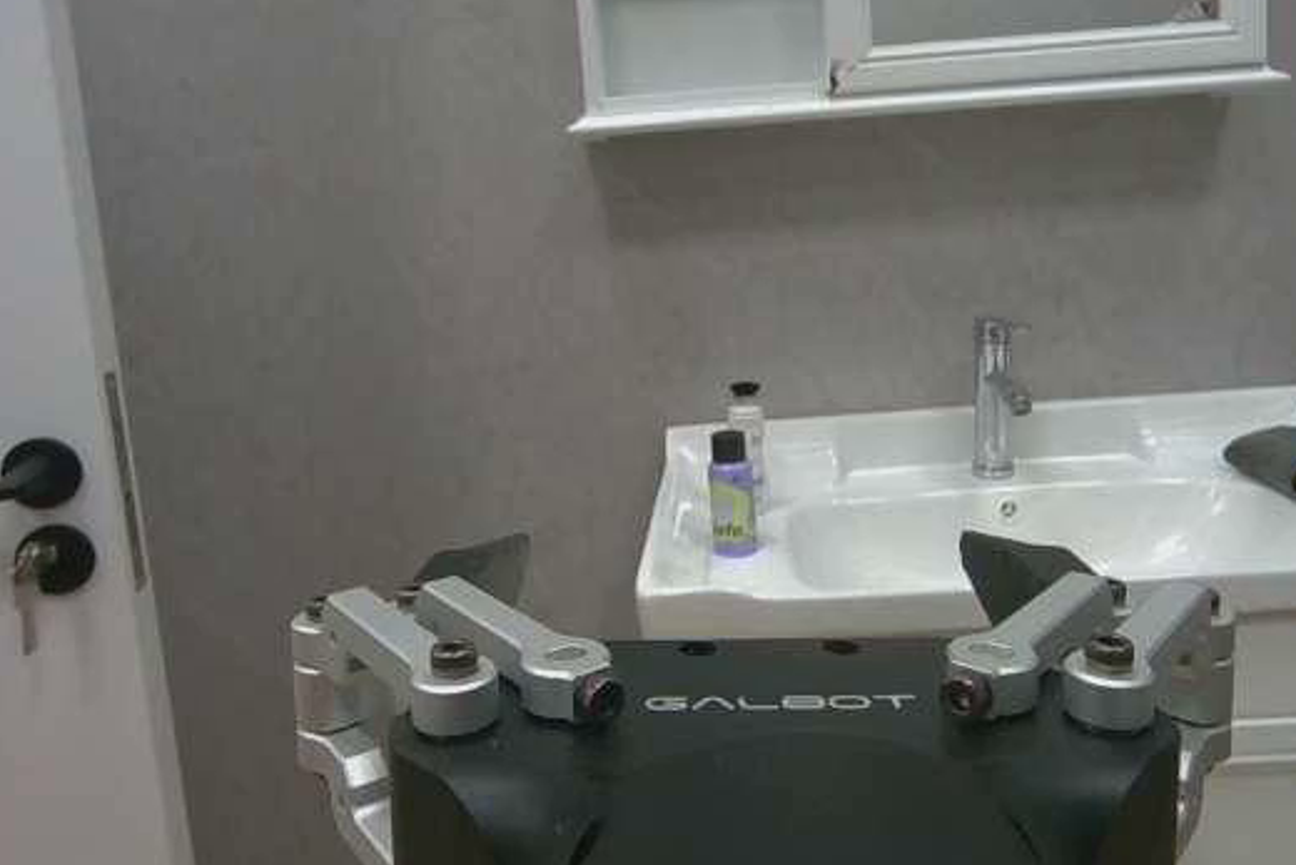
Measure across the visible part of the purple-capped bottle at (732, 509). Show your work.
True size ≈ 12.6 cm
Edge pixels: (728, 429), (735, 556)
Apparent size = √((735 − 728)² + (556 − 429)²) = 127 px
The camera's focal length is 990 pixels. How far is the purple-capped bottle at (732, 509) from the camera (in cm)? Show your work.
Depth = focal length × true size / apparent size = 990 × 12.6 / 127 = 98.2 cm
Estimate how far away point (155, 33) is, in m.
1.195
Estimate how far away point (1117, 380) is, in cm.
122.3
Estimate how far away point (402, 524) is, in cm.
127.6
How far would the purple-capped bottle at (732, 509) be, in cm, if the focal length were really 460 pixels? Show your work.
Depth = focal length × true size / apparent size = 460 × 12.6 / 127 = 45.6 cm
